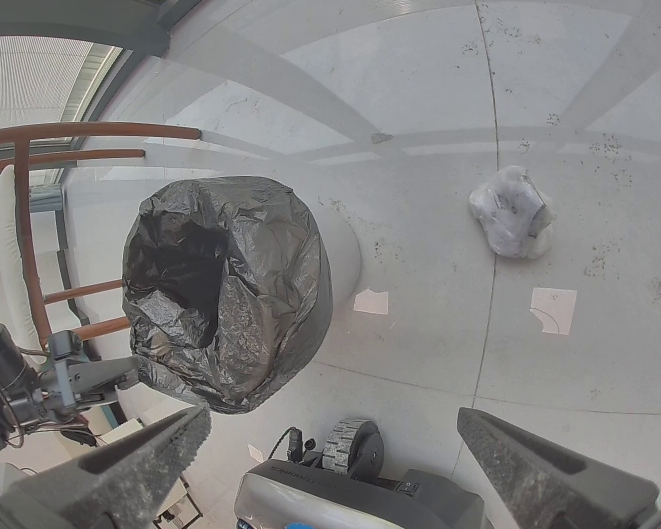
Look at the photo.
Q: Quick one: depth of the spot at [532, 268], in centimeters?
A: I'd estimate 28.6 centimeters.
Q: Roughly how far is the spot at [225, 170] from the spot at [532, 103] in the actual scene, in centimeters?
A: I get 55.2 centimeters.
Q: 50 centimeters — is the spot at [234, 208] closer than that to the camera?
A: Yep
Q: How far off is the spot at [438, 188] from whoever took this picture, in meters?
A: Maybe 0.332 meters.
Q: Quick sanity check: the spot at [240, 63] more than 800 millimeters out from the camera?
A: Nope
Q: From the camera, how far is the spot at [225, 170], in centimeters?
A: I'd estimate 52.4 centimeters.
